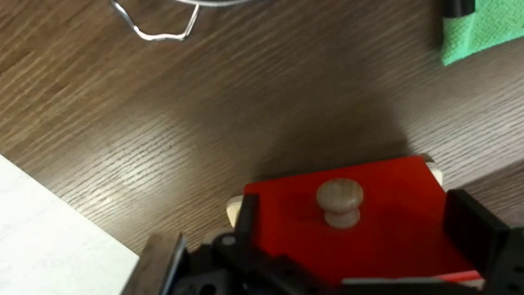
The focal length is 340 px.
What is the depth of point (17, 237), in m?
1.300
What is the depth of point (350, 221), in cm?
17.4
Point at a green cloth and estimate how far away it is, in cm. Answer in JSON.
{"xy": [503, 20], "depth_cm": 16.9}
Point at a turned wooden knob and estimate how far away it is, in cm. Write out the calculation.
Position in the image: (340, 196)
Edge pixels: (339, 178), (339, 228)
Span in the image = 228 - 178 = 50 px
Physical span: about 2.8 cm
Distance = focal length * physical span / span in the image = 340 * 2.8 / 50 = 19.0 cm
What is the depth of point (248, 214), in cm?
13.4
